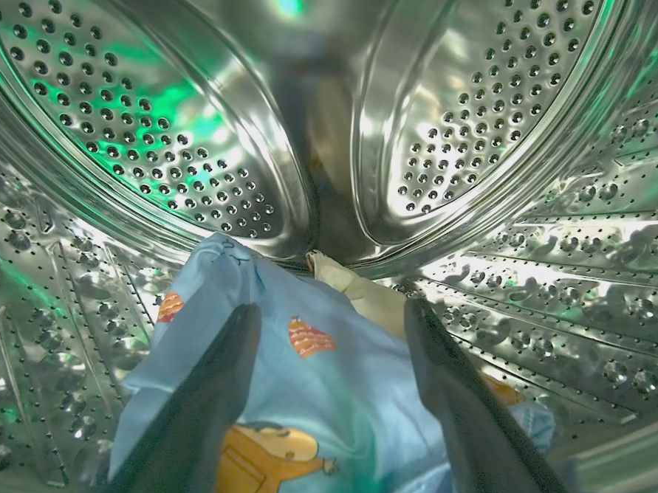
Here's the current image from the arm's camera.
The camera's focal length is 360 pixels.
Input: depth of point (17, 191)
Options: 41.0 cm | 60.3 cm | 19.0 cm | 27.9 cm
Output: 27.9 cm
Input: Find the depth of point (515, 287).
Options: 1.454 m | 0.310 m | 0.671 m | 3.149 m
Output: 0.310 m
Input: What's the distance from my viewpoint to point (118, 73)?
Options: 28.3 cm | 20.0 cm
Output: 28.3 cm
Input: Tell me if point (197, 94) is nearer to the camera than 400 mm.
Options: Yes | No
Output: Yes
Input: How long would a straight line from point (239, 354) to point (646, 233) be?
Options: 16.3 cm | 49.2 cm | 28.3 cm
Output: 28.3 cm
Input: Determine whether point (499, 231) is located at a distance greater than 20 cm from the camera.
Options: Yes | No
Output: Yes
